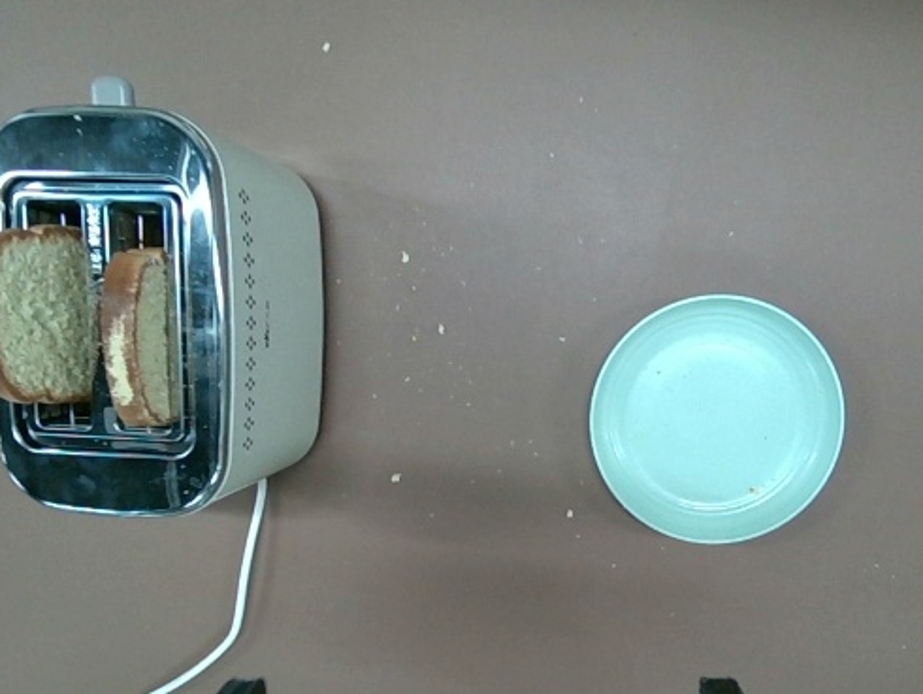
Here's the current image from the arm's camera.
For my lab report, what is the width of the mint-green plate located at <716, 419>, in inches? approximately 7.8 inches
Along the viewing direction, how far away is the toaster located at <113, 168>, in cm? approximately 42.2 centimeters
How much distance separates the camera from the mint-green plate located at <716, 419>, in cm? approximately 58.9 centimeters
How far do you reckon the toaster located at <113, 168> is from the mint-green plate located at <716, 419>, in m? approximately 0.451 meters
